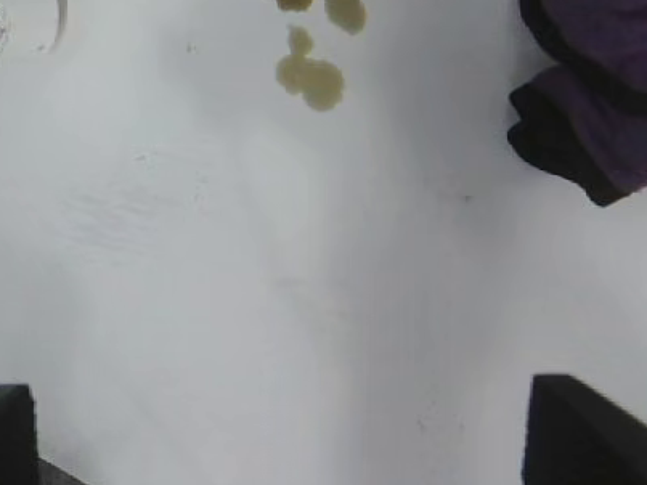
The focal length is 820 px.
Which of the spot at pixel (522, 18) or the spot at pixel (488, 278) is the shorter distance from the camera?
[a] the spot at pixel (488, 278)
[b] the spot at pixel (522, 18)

b

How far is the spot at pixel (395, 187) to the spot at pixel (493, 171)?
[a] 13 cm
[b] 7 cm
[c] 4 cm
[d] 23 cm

c

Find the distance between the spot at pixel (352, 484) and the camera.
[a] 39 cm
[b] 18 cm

a

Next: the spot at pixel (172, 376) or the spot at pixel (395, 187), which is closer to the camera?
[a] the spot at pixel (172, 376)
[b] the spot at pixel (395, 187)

b

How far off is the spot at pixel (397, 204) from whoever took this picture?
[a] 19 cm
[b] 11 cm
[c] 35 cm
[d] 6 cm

c

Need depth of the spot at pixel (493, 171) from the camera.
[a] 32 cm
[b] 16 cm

a

